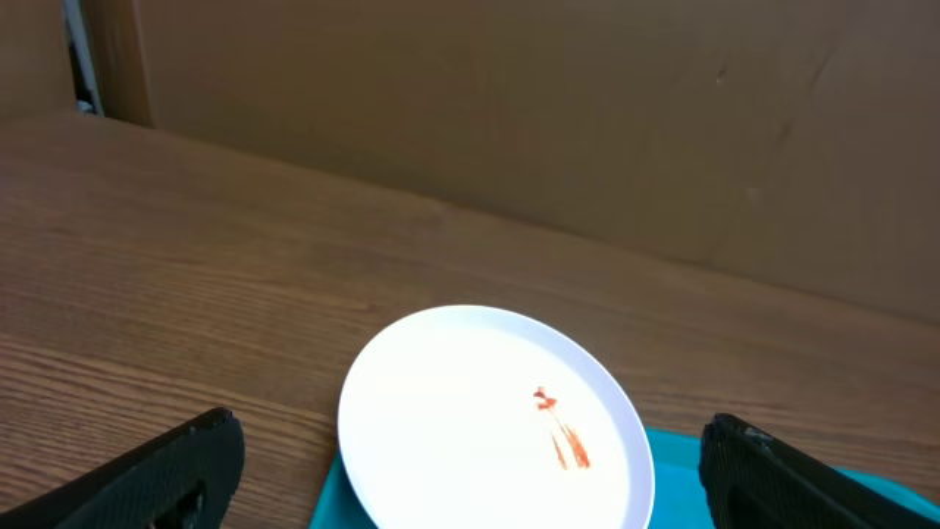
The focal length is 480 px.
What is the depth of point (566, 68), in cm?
53.4
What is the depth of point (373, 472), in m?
0.250
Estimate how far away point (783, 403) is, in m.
0.420
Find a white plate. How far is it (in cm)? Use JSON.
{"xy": [461, 460], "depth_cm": 27.7}
